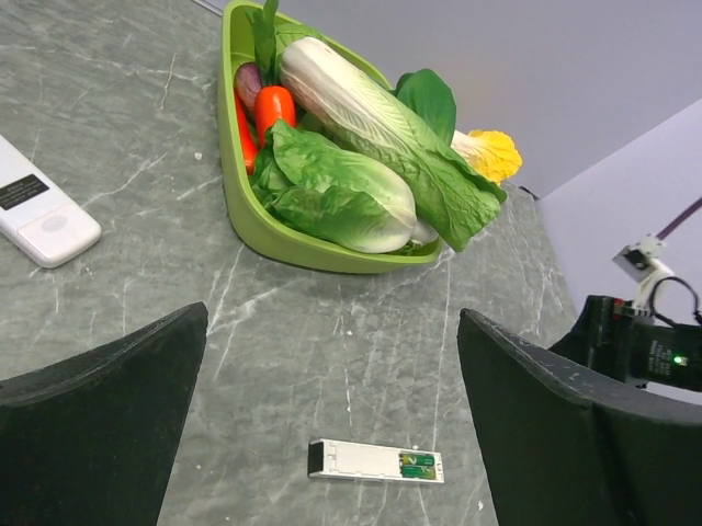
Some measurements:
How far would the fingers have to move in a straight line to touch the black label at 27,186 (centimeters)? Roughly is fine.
32
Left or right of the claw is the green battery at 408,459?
right
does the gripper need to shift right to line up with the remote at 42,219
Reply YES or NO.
NO
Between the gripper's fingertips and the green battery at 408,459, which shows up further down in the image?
the green battery at 408,459
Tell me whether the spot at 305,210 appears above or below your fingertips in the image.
above
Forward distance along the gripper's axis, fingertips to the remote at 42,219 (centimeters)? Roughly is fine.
15
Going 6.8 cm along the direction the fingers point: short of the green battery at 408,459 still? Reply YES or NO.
NO
